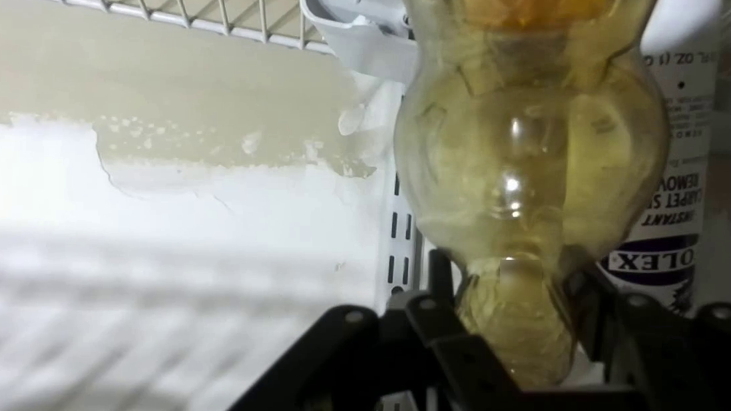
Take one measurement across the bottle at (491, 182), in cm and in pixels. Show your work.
Actual span ≈ 7.6 cm
Edges: (401, 182), (658, 182)
Span in pixels = 658 - 401 = 257 px
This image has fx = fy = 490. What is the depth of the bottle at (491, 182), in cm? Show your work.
Distance = focal length · actual span / span in pixels = 490 · 7.6 / 257 = 14.5 cm
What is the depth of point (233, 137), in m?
0.352
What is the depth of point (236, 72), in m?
0.365
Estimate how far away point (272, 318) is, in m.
0.324
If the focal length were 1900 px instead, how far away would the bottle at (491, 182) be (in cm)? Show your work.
Distance = focal length · actual span / span in pixels = 1900 · 7.6 / 257 = 56.2 cm
